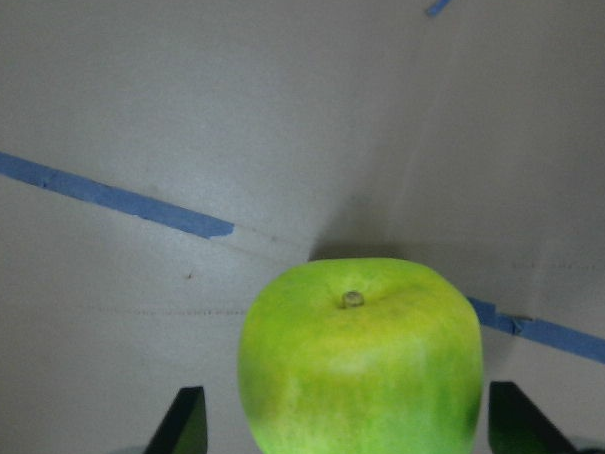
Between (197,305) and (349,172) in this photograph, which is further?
(197,305)

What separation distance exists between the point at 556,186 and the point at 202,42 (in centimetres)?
14.0

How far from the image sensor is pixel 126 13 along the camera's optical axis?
0.175m

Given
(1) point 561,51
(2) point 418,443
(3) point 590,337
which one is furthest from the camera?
(3) point 590,337

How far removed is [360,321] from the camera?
0.131 meters

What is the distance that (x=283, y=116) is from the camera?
176 mm

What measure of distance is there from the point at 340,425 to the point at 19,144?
6.80 inches

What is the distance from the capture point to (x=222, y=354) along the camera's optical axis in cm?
21.0

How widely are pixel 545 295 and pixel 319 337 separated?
102mm

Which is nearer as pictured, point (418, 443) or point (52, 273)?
point (418, 443)

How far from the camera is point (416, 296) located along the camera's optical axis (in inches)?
5.45

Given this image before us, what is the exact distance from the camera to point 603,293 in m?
0.175

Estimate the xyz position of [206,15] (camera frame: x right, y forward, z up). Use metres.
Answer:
(-0.035, 0.170, 0.077)

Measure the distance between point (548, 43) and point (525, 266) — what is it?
80mm

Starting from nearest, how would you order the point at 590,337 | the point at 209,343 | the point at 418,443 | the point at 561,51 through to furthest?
the point at 418,443 → the point at 561,51 → the point at 590,337 → the point at 209,343

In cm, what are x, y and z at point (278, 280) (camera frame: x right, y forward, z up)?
(-0.8, 15.6, -1.8)

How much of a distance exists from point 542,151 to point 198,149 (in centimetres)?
12.9

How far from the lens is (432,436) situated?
0.124 metres

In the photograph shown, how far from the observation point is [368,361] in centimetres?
12.3

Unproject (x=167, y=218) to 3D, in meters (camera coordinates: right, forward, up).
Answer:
(-0.056, 0.195, 0.004)

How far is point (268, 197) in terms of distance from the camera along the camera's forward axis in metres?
0.186

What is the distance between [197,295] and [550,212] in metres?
0.146
